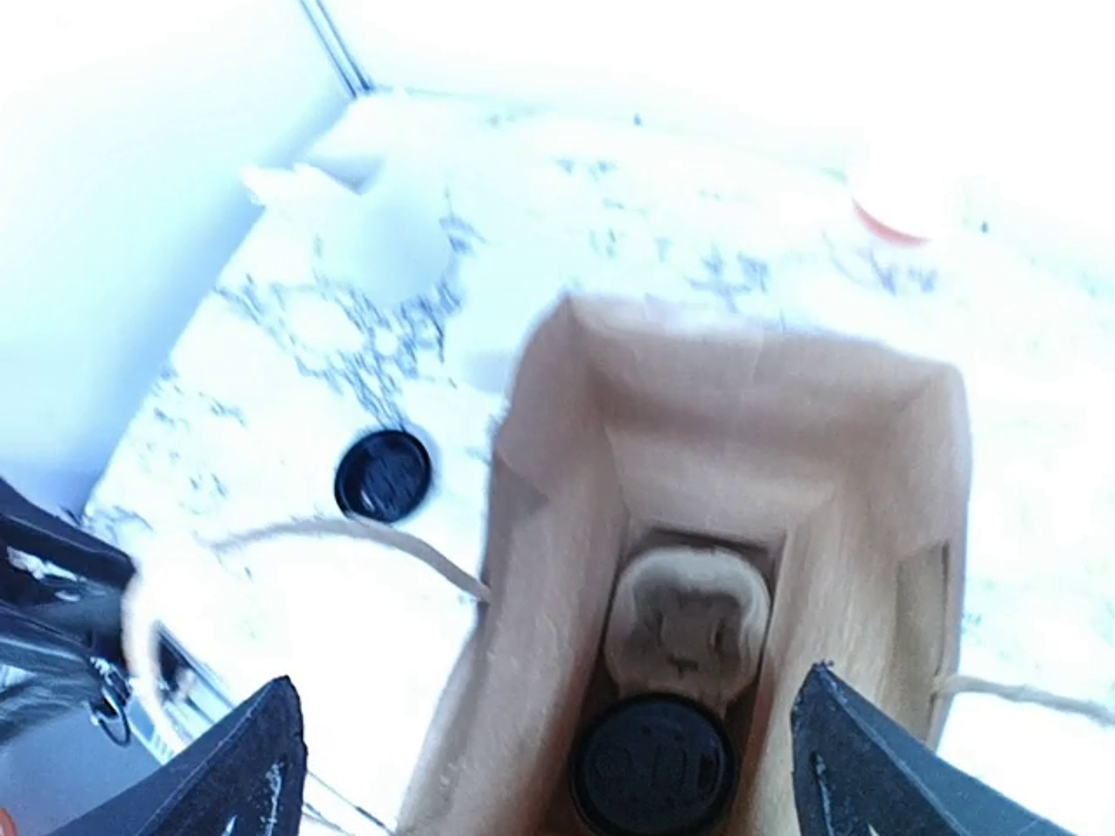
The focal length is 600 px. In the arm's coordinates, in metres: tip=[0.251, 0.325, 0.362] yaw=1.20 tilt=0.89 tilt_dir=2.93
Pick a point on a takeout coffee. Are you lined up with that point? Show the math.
Takeout coffee: at (654, 767)
Going straight down, the gripper lands at: (640, 677)
Offset right in the picture ≈ 0.012 m
Offset up in the picture ≈ -0.042 m
Picture right, in the arm's axes = (cos(yaw), sin(yaw)) = (cos(1.20), sin(1.20)) = (0.362, 0.932)
Picture up, in the arm's axes = (-sin(yaw), cos(yaw)) = (-0.932, 0.362)
Move = offset right × picture right + offset up × picture up = 0.012 × (0.362, 0.932) + (-0.042) × (-0.932, 0.362) = (0.043, -0.004) m
Target = tip + move = (0.251, 0.325) + (0.043, -0.004) = (0.294, 0.321) m
Distance to move = √(0.043² + (-0.004)²) = 0.043 m
Lined up (within 0.02 m)? 0.043 ≥ 0.02, so no
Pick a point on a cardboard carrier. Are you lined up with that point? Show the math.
Cardboard carrier: at (689, 626)
Going straight down, the gripper lands at: (640, 677)
Offset right in the picture ≈ 0.035 m
Offset up in the picture ≈ 0.033 m
Picture right, in the arm's axes = (cos(yaw), sin(yaw)) = (cos(1.20), sin(1.20)) = (0.362, 0.932)
Picture up, in the arm's axes = (-sin(yaw), cos(yaw)) = (-0.932, 0.362)
Move = offset right × picture right + offset up × picture up = 0.035 × (0.362, 0.932) + 0.033 × (-0.932, 0.362) = (-0.018, 0.045) m
Target = tip + move = (0.251, 0.325) + (-0.018, 0.045) = (0.233, 0.370) m
Distance to move = √((-0.018)² + 0.045²) = 0.048 m
Lined up (within 0.02 m)? 0.048 ≥ 0.02, so no
